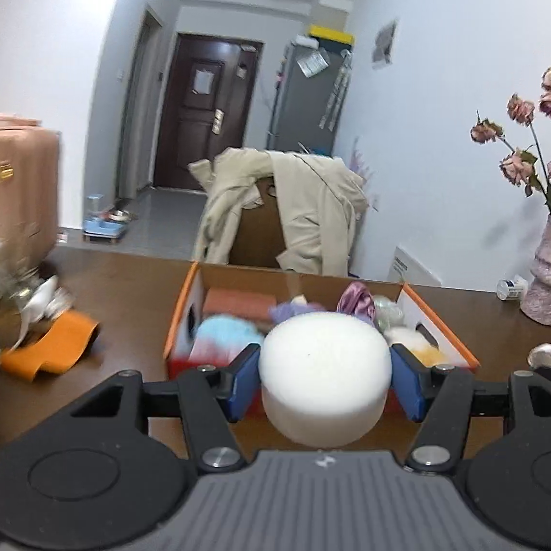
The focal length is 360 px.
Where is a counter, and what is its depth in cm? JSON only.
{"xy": [137, 280], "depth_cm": 54.4}
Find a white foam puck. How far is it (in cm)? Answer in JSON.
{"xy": [324, 369], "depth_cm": 12.6}
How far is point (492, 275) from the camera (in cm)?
105.7
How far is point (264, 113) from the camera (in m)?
4.380
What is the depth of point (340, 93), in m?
2.884
